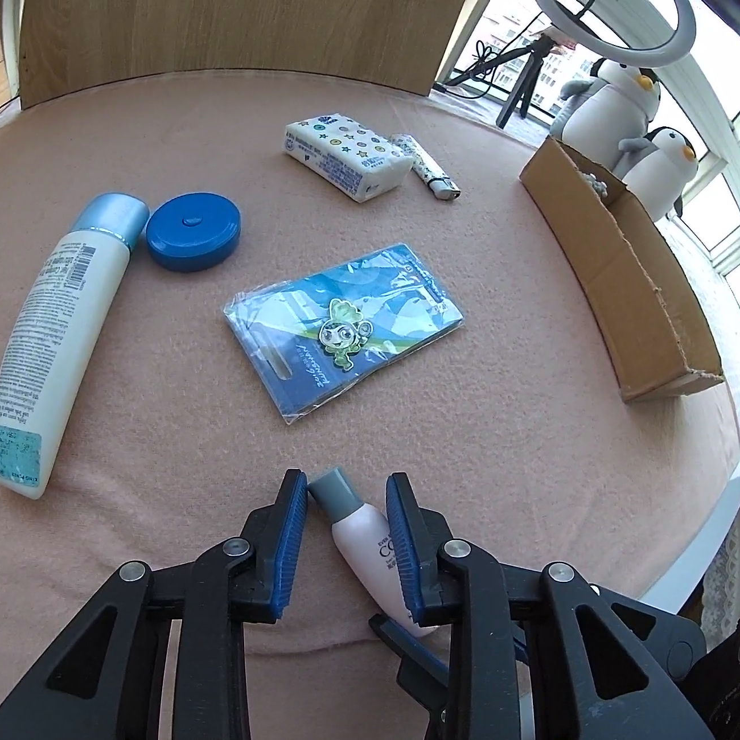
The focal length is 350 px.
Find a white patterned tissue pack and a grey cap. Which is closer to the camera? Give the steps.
White patterned tissue pack: pixel (361, 163), depth ≈ 17.7 cm
Grey cap: pixel (333, 492), depth ≈ 12.0 cm
Compare the depths: 12.0 < 17.7
Closer: grey cap
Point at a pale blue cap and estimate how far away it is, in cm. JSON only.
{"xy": [118, 214], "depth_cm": 12.5}
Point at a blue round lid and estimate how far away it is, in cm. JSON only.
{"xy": [194, 232], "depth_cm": 14.6}
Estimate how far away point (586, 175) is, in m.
0.259
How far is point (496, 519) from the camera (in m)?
0.146
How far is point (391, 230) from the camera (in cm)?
19.7
